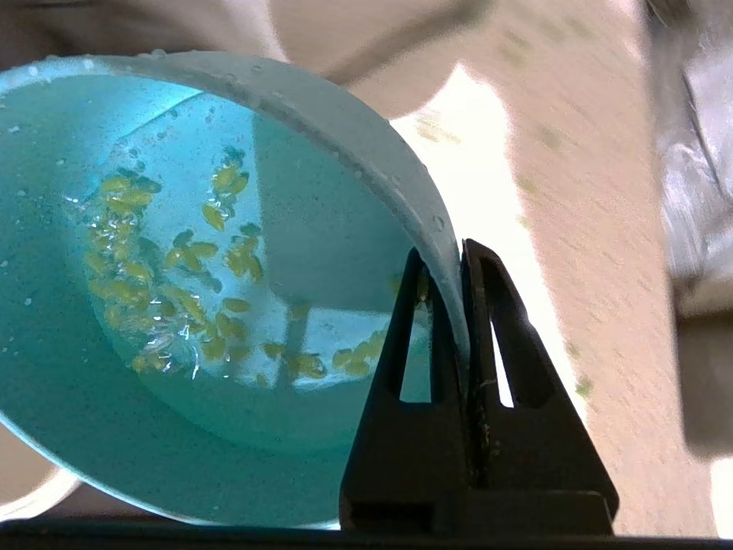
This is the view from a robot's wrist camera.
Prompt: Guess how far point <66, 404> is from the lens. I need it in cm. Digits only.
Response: 15.9

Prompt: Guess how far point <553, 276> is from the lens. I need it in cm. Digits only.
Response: 30.6

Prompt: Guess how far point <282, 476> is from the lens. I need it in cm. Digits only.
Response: 16.6

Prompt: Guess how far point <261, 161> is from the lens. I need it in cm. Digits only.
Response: 14.9

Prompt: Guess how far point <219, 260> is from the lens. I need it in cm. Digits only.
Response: 17.2

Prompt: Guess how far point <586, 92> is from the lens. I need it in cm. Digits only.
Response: 27.6

